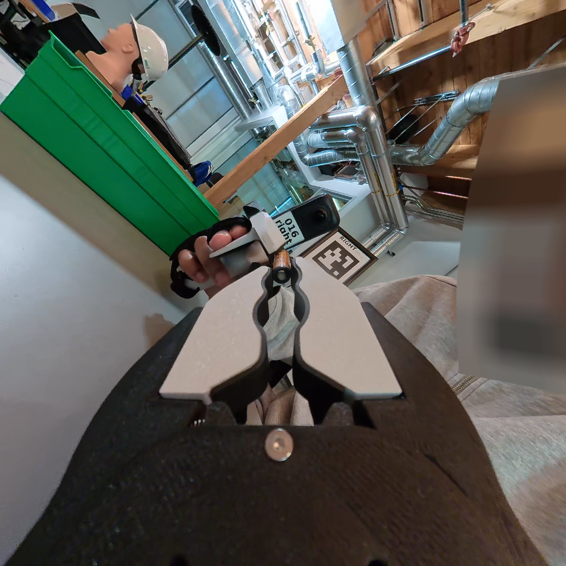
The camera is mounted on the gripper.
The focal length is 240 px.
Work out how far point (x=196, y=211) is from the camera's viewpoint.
That's 362 millimetres.
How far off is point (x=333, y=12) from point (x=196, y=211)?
Looks like 2763 millimetres.
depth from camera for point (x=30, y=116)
Around 274 millimetres.
